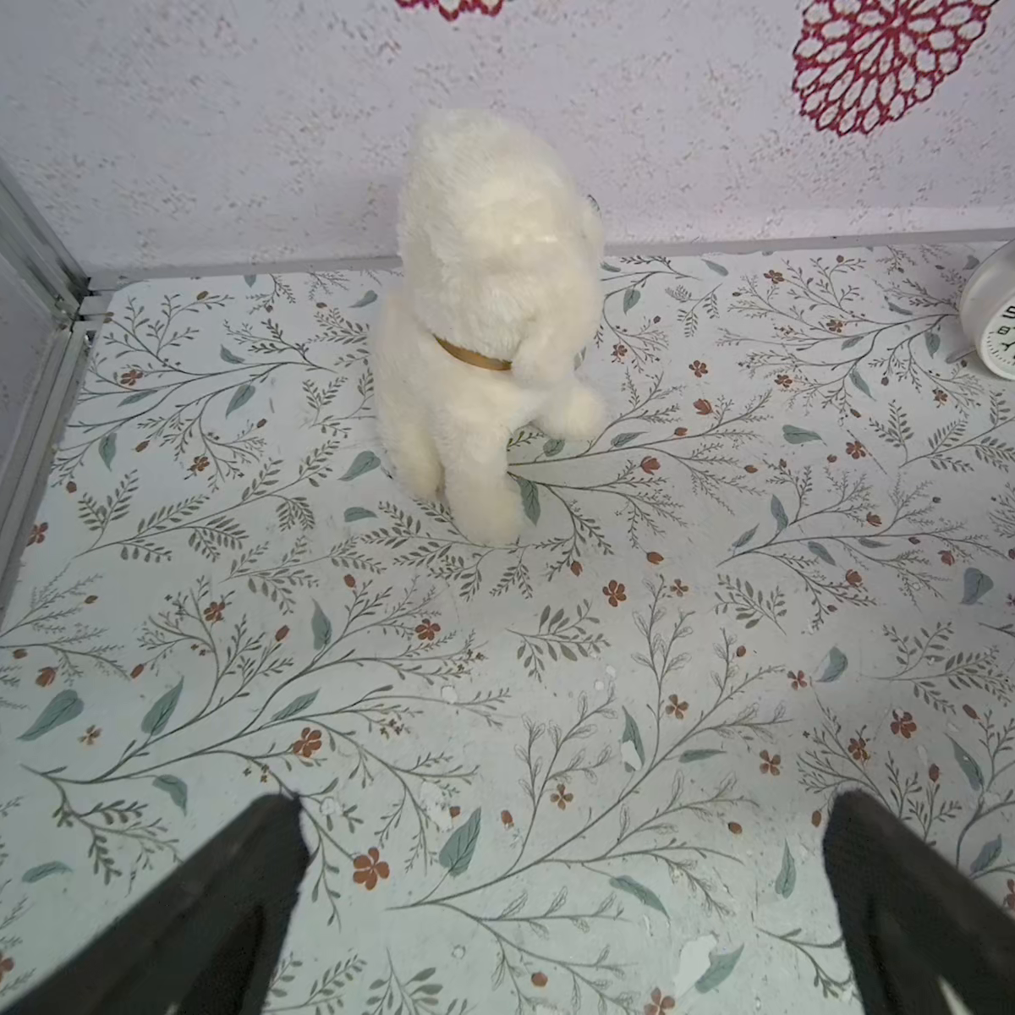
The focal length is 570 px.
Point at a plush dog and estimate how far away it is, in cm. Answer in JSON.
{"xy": [491, 326], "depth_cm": 28.1}
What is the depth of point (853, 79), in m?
0.487
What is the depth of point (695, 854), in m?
0.319
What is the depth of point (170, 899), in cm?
7.0
